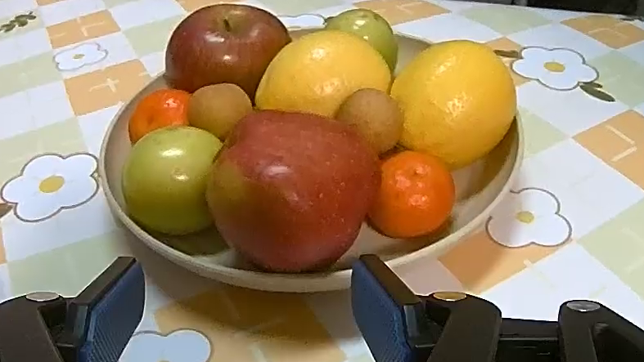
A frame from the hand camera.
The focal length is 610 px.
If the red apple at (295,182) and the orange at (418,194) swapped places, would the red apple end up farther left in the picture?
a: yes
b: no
b
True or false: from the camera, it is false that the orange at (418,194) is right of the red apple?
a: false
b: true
a
